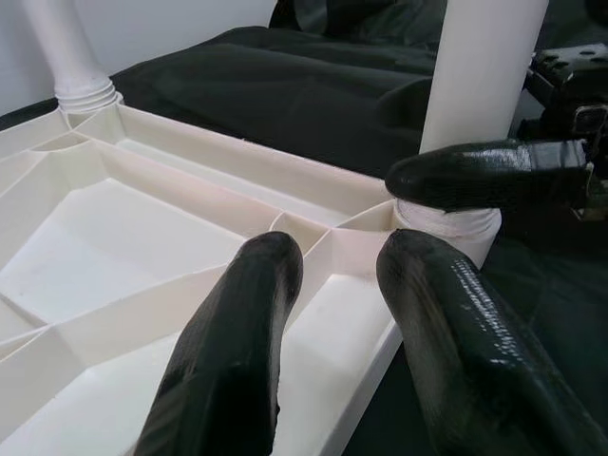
How far does the camera sit from the spot at x=113, y=253? Roughly is fine.
0.23 m
I want the one farther from the camera, the spot at x=515, y=292 or the spot at x=29, y=189.
the spot at x=29, y=189
How far into the scene is the spot at x=436, y=128, counting from the camera? Roughly is fine.
0.18 m
Depth estimate for the spot at x=565, y=290, please. Roughly is fine.
0.21 m
What's the camera's distance to the spot at x=80, y=229? Roughly is fine.
0.25 m
Let me know the depth of the spot at x=66, y=155. Roughly is fine.
0.28 m
